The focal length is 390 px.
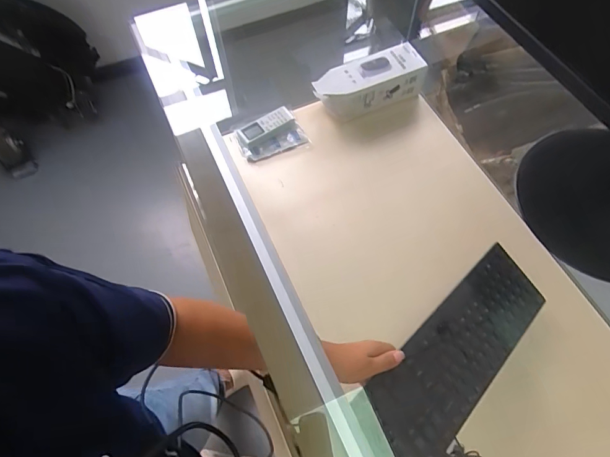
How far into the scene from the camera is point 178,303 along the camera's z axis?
44.2cm

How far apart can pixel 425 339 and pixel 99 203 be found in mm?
1835

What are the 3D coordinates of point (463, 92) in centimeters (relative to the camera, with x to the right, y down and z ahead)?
(61.6, -53.0, 151.4)

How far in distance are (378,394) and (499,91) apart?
135.5cm

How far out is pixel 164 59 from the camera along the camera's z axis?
2.513m

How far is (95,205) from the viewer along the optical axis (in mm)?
1927

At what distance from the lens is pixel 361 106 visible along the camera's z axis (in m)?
0.839

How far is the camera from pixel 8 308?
0.666 feet

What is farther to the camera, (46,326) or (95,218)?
(95,218)

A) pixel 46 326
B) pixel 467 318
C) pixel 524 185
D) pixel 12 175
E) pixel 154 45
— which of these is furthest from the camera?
pixel 154 45

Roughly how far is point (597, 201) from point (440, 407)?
312 millimetres

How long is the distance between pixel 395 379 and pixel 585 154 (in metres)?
0.352

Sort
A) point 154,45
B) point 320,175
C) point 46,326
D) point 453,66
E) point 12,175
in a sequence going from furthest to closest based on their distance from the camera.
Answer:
point 154,45, point 12,175, point 453,66, point 320,175, point 46,326

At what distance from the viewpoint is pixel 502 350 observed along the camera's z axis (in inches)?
22.46

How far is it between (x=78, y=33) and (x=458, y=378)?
1.818 m

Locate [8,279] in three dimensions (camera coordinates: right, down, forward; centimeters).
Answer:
(-15.8, 2.8, 21.4)

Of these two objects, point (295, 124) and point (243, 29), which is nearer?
point (295, 124)

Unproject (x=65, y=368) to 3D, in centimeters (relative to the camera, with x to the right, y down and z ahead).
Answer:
(-13.1, 7.7, 21.9)

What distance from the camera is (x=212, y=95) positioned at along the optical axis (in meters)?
2.610

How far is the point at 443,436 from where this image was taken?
48.5 centimetres

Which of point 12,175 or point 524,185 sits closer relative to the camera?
point 524,185

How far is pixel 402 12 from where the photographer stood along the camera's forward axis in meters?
0.762

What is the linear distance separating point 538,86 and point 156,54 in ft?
7.170
